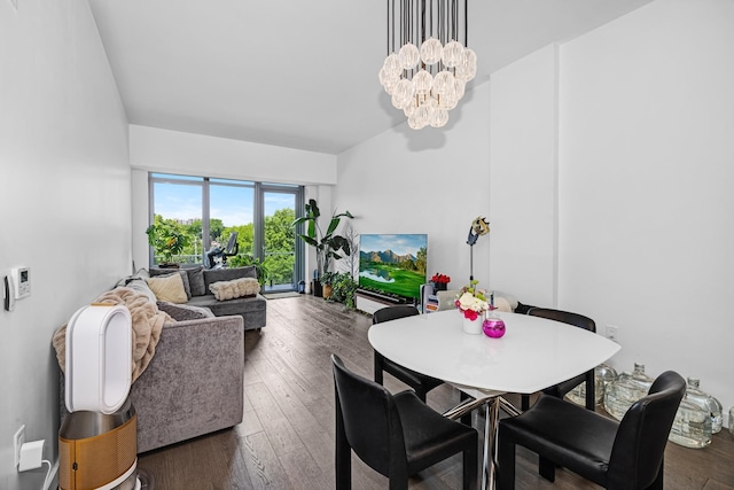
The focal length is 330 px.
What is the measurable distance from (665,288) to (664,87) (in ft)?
4.83

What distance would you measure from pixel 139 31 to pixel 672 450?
4.92 meters

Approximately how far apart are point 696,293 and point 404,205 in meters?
3.42

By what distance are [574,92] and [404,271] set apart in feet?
8.92

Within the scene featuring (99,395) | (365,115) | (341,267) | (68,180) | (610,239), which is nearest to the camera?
(99,395)

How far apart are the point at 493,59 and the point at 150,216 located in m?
6.02

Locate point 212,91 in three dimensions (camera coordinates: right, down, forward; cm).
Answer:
(-182, -182, 387)

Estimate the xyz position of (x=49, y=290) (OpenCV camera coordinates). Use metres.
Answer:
(-1.62, 0.23, 1.68)

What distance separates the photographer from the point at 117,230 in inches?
153

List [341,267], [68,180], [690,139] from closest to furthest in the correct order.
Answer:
1. [68,180]
2. [690,139]
3. [341,267]

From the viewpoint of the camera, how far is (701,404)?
2096 millimetres

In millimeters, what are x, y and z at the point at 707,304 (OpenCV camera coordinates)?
(2319, 407, 2232)

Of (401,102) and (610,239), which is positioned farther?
(610,239)

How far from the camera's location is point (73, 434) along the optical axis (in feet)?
4.51

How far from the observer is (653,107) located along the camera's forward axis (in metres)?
2.45

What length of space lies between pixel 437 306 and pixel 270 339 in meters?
2.08

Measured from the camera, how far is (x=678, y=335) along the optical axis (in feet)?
7.73

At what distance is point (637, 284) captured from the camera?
257 centimetres

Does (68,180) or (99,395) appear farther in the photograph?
(68,180)

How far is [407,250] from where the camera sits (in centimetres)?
452

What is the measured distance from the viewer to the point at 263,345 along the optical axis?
3.79 meters

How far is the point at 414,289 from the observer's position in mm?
4340

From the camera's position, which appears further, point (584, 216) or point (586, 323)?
point (584, 216)
